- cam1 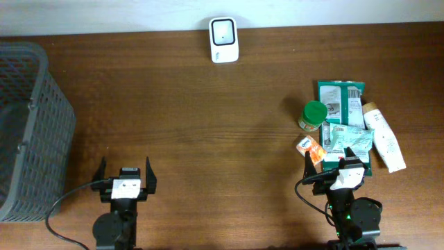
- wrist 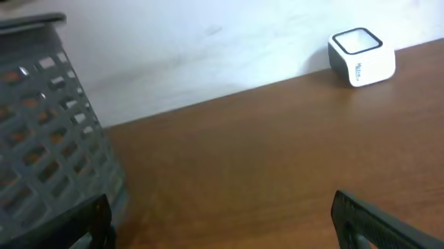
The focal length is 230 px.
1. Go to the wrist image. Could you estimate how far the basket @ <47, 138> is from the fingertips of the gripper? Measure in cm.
23.6 centimeters
